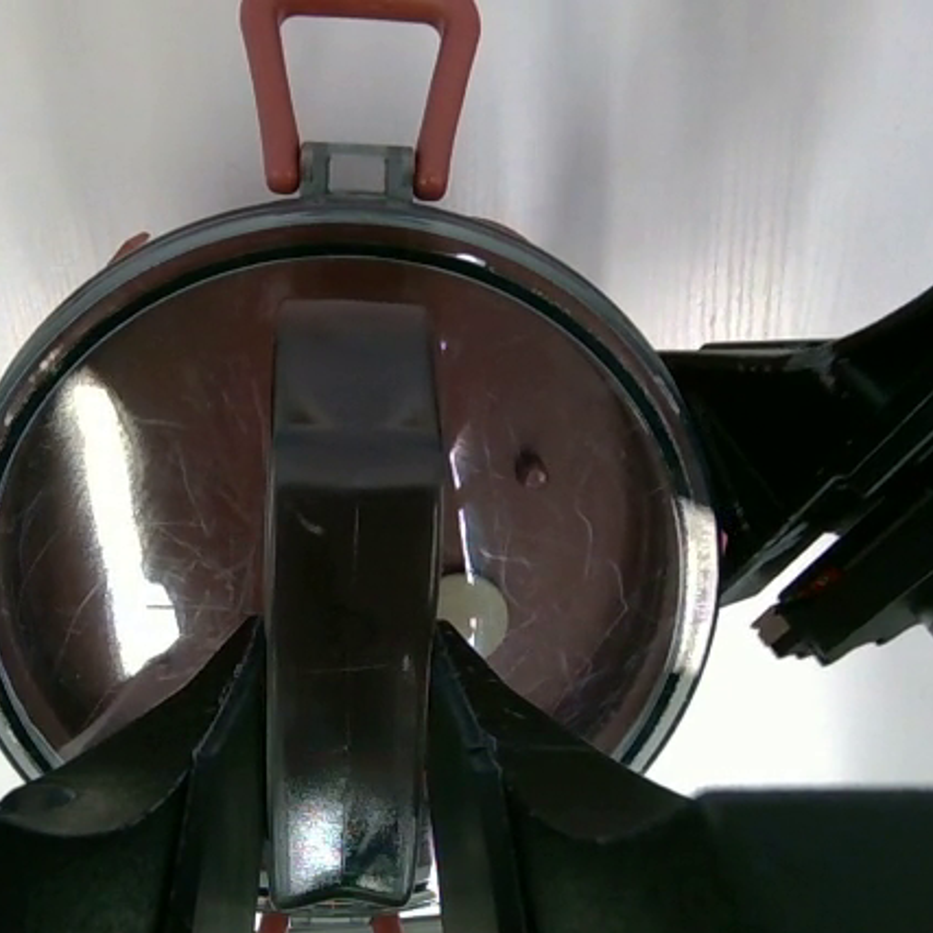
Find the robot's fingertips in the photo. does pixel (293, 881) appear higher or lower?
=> lower
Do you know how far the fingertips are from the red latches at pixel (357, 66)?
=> approx. 0.220 m
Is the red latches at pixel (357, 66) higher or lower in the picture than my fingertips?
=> higher
